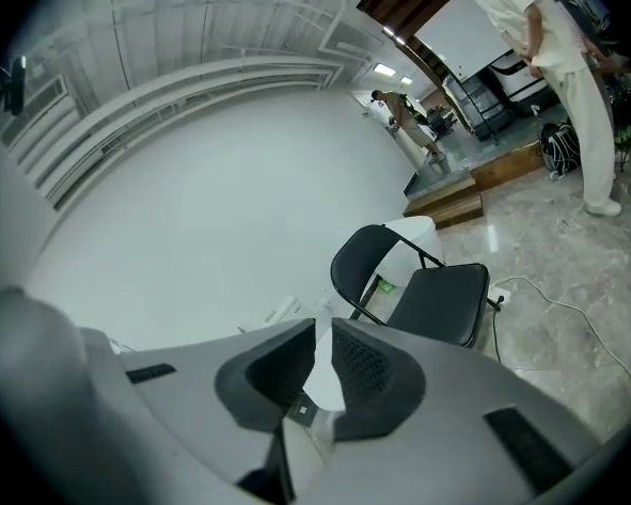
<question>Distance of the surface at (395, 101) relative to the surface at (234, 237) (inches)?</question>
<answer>It comes to 142.7 inches.</answer>
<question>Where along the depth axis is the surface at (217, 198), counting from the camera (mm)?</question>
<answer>Depth: 1112 millimeters.</answer>
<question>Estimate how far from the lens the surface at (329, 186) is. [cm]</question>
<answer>About 159.7 centimeters.</answer>
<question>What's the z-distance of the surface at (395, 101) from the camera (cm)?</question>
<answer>It's 214.0 centimeters away.</answer>
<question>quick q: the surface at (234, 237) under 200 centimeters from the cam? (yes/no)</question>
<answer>Yes.</answer>
